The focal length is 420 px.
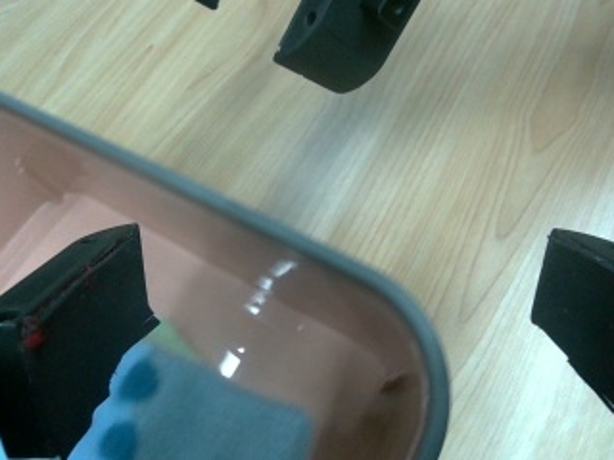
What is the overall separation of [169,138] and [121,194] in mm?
76

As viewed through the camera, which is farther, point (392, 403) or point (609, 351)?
point (392, 403)

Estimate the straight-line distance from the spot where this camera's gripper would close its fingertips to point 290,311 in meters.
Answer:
0.105

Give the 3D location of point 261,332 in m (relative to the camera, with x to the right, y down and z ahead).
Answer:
(-0.023, 0.052, 0.210)

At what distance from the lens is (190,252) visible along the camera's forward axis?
0.756 feet

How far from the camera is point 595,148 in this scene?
23.1 centimetres

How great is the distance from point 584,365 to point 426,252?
0.460 ft

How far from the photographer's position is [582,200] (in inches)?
8.63

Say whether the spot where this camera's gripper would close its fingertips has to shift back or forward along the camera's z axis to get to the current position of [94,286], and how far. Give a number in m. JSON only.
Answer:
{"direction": "back", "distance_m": 0.043}

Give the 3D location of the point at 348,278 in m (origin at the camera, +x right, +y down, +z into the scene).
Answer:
(0.013, 0.015, 0.132)

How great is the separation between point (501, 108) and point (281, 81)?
5.60 inches

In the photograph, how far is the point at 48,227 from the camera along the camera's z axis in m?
0.257

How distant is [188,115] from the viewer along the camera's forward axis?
0.934 ft

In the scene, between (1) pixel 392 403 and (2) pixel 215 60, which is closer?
(1) pixel 392 403

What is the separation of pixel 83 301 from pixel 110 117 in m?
0.268

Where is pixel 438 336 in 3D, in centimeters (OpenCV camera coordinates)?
(6.3, 5.1, 20.1)

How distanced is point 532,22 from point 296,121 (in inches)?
6.71

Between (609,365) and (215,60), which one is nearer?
(609,365)

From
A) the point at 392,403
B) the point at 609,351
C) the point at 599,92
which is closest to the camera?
the point at 609,351

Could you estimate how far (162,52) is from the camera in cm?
31.7

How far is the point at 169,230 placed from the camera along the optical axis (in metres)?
0.228

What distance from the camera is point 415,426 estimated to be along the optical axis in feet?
0.365

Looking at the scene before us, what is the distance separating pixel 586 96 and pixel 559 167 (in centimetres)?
5.4

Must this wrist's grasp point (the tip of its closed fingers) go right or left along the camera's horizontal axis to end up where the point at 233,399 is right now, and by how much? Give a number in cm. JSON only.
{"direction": "left", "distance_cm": 4.3}

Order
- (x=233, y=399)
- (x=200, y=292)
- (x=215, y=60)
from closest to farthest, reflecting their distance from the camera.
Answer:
(x=233, y=399), (x=200, y=292), (x=215, y=60)

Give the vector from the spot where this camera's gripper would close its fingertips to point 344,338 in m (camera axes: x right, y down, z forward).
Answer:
(0.010, 0.045, 0.088)

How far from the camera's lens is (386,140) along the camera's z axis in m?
0.252
